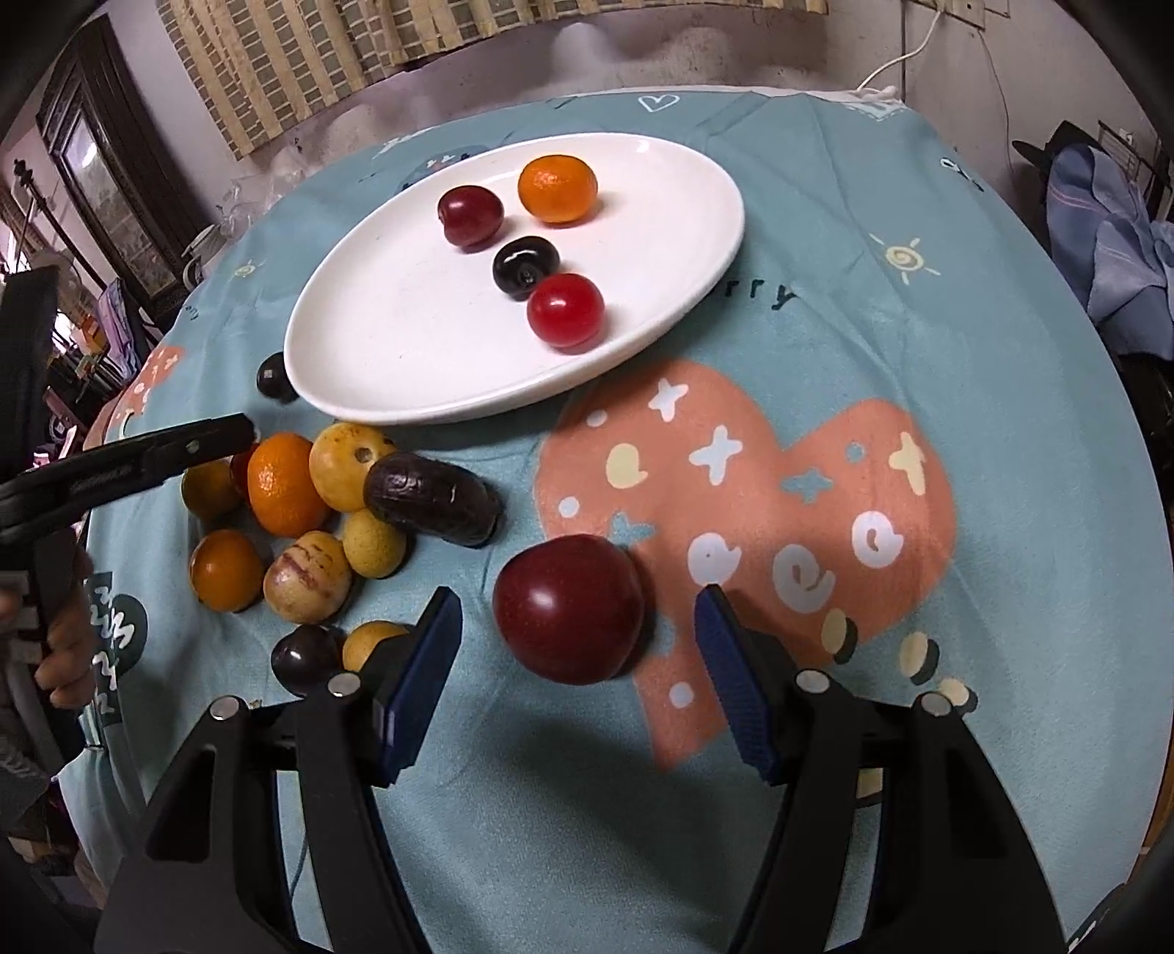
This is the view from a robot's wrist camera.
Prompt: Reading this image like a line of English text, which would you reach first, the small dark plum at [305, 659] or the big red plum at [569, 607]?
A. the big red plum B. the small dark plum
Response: B

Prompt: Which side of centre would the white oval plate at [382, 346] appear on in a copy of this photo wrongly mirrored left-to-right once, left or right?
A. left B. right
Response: B

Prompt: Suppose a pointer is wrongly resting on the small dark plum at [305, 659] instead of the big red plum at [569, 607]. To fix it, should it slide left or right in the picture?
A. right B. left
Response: A

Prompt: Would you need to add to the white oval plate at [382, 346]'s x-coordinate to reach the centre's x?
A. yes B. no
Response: A

